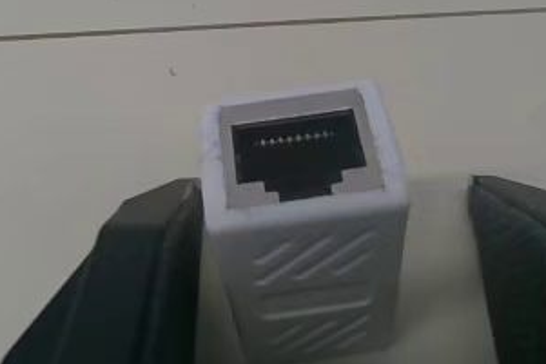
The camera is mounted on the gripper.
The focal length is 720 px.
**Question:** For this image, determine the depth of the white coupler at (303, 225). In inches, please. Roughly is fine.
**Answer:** Roughly 3 inches

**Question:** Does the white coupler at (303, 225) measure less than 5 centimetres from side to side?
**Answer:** Yes

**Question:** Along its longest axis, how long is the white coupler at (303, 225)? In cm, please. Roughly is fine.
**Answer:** Roughly 3 centimetres

